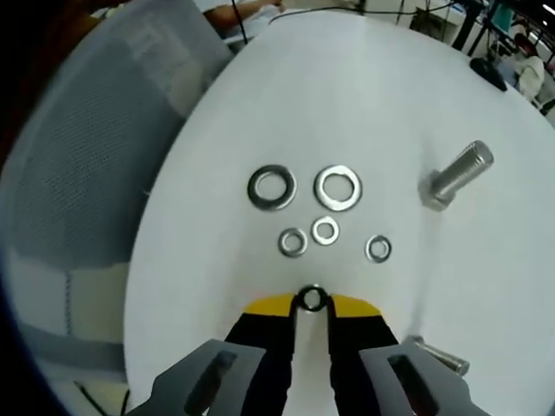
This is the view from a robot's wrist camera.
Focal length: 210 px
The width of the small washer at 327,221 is 18 millimetres.
